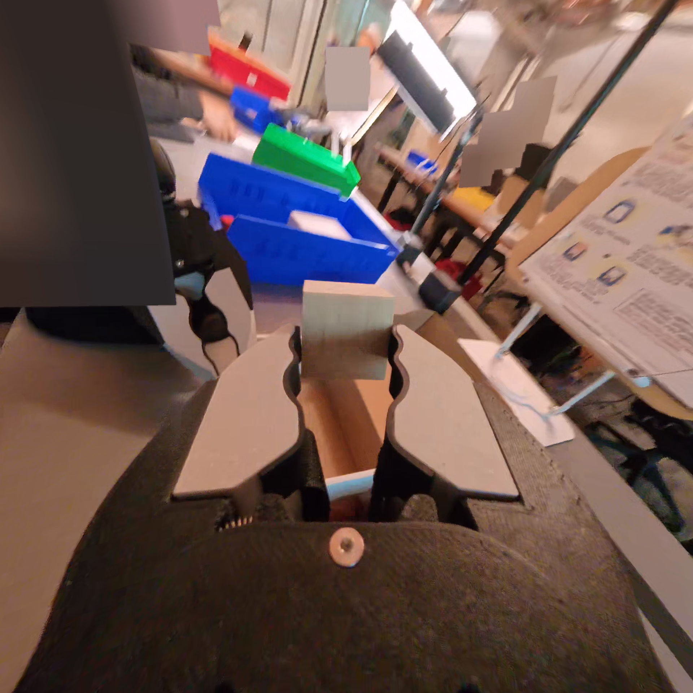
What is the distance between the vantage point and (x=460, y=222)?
213.1 cm

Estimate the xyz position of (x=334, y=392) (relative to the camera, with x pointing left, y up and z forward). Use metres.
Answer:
(0.013, -0.053, 0.333)

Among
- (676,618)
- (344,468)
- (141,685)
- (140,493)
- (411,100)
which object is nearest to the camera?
(141,685)

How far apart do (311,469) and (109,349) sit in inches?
8.86

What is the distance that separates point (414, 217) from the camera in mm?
2780

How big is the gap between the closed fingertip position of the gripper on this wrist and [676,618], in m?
0.521

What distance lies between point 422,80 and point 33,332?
2.897ft

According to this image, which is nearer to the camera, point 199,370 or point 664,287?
point 199,370

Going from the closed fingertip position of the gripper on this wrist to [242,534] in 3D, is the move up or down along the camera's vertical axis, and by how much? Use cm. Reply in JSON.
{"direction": "down", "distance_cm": 4.1}

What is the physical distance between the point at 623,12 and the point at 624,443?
4891 mm

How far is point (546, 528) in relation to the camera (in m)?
0.056

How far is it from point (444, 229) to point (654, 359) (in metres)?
2.494

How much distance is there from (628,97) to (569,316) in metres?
5.313

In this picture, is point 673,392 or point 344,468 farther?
point 673,392

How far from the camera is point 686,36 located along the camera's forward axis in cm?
314.2

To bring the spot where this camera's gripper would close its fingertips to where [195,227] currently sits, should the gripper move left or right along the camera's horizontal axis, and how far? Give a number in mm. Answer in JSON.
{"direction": "left", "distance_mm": 123}

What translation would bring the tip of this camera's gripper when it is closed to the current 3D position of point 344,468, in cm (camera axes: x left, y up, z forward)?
(0.1, -12.9, 14.4)

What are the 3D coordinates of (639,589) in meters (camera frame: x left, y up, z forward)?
(-0.336, -0.279, 0.334)

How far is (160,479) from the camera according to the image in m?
0.064

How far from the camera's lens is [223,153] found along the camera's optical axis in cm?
83.9

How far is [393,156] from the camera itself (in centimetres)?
269.6

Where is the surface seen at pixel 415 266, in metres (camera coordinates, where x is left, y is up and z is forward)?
(-0.187, 0.214, 0.783)

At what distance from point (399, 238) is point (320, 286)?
764mm

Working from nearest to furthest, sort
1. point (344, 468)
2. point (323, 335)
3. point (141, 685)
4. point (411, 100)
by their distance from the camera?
point (141, 685) → point (323, 335) → point (344, 468) → point (411, 100)

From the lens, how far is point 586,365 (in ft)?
7.458

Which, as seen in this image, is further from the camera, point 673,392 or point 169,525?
point 673,392

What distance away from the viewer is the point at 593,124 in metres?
3.802
